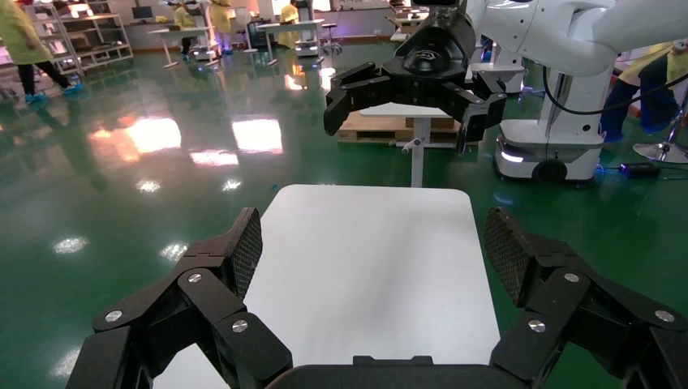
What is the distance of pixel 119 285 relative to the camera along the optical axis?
1.553m

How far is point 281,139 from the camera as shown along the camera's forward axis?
2855 mm

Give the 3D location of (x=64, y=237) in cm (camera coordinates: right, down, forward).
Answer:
(-145.4, 19.9, 181.3)

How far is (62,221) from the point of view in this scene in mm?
1924

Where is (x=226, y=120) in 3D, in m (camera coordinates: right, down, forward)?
(-1.066, -0.710, 3.180)

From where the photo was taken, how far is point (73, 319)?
4.591 ft

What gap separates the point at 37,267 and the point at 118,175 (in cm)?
86.5

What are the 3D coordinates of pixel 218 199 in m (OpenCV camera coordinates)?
(-0.763, 0.006, 2.130)

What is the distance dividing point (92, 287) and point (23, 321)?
0.239 m

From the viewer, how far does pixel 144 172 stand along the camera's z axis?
2383 mm

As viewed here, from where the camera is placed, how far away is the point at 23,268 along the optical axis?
1.625 metres

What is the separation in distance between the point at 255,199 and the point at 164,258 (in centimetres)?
61.8

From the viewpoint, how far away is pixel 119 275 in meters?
1.602

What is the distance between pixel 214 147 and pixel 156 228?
0.988m

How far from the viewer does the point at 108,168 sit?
2419 millimetres

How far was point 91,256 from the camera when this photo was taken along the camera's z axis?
1.696 metres

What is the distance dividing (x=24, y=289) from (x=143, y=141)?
1542mm

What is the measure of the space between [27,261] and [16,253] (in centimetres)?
11.2
